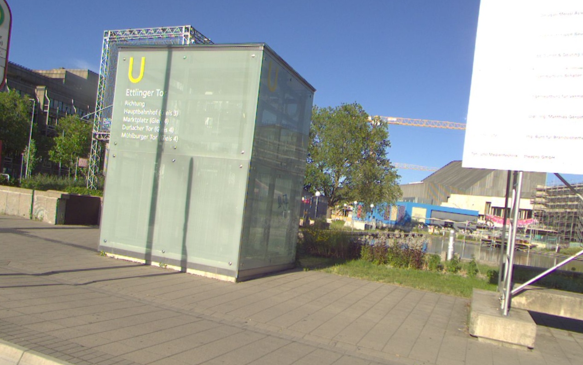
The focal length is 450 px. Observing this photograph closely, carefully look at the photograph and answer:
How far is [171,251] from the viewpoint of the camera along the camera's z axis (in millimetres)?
8721

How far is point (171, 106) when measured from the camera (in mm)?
8983

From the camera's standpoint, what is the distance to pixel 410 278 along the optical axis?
37.1 feet

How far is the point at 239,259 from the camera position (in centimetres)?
807

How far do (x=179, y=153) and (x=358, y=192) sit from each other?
7097 centimetres

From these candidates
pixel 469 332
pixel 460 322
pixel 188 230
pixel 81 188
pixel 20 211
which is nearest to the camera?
pixel 469 332

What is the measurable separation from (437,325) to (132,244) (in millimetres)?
5945

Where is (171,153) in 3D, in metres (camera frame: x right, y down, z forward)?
(-2.36, -0.53, 8.92)

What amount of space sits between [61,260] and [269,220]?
13.2 feet

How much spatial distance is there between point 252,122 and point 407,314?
164 inches

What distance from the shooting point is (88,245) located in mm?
10827

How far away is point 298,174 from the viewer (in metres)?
10.4

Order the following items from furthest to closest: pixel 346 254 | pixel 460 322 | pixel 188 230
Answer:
pixel 346 254 > pixel 188 230 > pixel 460 322

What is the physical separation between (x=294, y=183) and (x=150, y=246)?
3.34m

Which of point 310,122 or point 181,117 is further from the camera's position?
point 310,122

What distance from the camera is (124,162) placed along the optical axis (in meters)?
9.35

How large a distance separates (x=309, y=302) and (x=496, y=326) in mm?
2694

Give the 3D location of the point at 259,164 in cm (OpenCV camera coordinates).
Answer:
(-61, -31, 855)

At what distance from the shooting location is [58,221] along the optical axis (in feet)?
46.5

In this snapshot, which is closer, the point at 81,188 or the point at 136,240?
the point at 136,240

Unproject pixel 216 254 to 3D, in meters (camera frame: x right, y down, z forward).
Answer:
(-1.39, 1.28, 8.33)

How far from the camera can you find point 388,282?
10181mm
